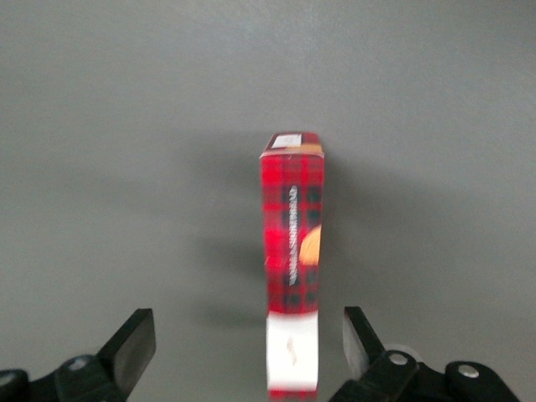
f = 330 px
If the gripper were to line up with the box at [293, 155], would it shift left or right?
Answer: right
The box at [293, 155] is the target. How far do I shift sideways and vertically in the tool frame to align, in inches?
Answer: right 1.1 inches, up 3.0 inches
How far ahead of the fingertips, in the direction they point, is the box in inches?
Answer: 2.5 inches
